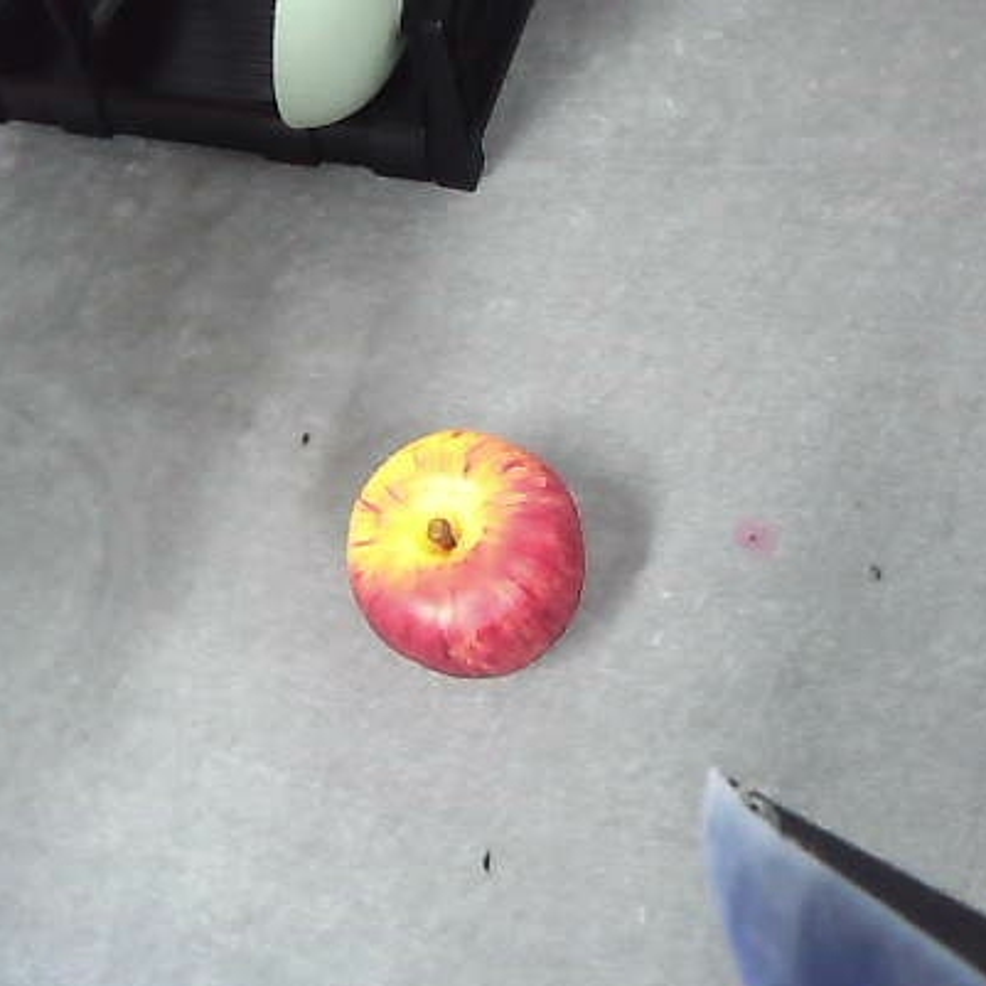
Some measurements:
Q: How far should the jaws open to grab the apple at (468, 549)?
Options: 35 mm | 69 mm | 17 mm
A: 69 mm
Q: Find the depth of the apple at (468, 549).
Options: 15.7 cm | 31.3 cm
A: 31.3 cm
